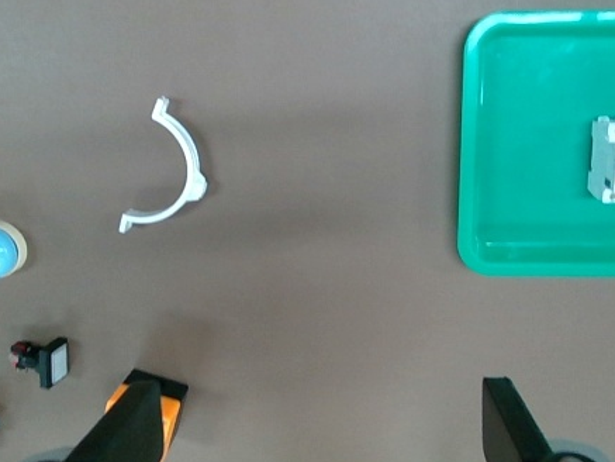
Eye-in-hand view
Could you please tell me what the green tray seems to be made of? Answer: The green tray seems to be made of shiny, smooth plastic.
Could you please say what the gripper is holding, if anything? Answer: The gripper doesn't appear to be holding anything, as its two dark fingers are spread apart with nothing clamped between them.
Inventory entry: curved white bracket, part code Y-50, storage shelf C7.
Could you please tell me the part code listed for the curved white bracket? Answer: The part code listed for the curved white bracket is Y-50.
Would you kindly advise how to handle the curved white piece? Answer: Please grip it gently around the middle of its curve, and avoid bending its thin arms.
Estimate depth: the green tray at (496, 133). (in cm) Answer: 53.6 centimetres.
